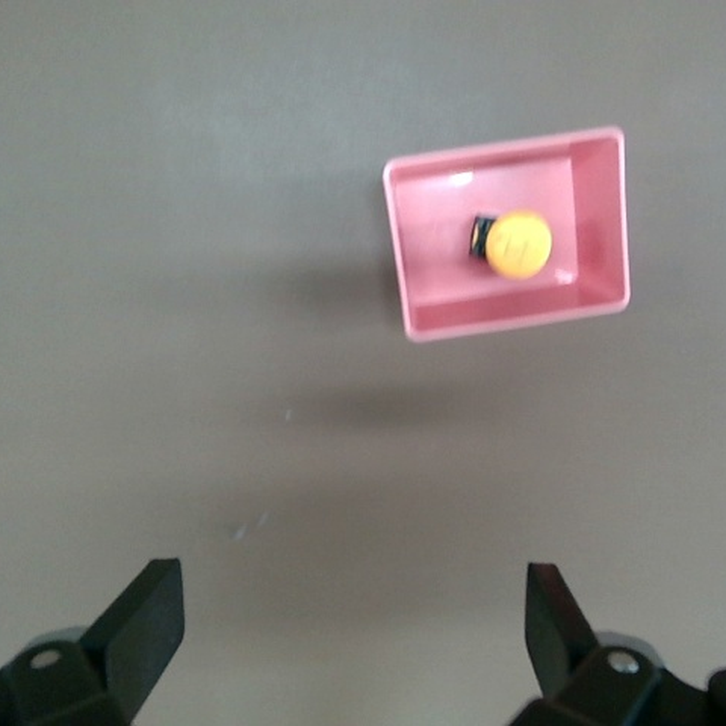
If the gripper moves left in the camera's view, relative to the yellow button located at x=521, y=238 is it heading away from it or toward it?
away from it
Sweeping your eyes across from the right edge, would the pink bin located at x=564, y=177 be seen before or after the midpoint?
before
If a marble started at the pink bin located at x=564, y=177 and rolled straight toward the left edge of the photo, would it cross the photo's centre line?
yes
